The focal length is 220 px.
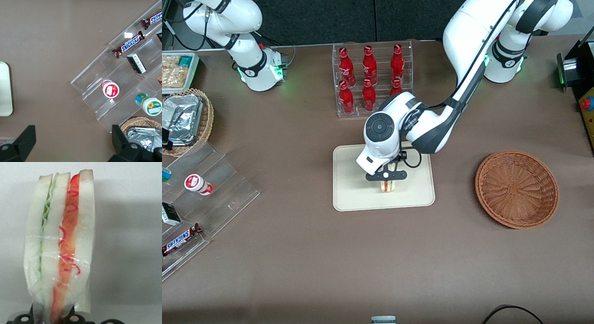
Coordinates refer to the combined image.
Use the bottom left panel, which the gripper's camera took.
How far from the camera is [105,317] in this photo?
0.286 metres

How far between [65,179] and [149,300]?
0.623 feet

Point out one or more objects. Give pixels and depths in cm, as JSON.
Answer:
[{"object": "sandwich", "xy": [62, 246], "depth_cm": 13.9}]

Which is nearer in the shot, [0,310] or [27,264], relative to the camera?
[27,264]

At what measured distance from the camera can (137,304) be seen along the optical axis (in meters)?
0.279

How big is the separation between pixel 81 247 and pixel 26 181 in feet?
0.417

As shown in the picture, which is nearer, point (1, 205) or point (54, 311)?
point (54, 311)

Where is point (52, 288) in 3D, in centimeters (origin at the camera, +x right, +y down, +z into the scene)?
(-1.8, 2.7, 13.2)

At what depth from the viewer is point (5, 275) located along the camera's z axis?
0.882ft

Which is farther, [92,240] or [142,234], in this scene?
[142,234]

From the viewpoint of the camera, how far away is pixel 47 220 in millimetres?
149

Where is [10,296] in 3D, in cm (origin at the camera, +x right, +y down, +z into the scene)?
(-9.1, 6.9, 27.9)

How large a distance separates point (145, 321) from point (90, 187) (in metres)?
0.204

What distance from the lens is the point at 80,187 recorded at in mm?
164

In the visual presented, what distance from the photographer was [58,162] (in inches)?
8.73

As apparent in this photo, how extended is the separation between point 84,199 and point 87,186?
0.52 inches

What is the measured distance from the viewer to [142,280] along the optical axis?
26.7 cm

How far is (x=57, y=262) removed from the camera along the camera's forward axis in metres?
0.135
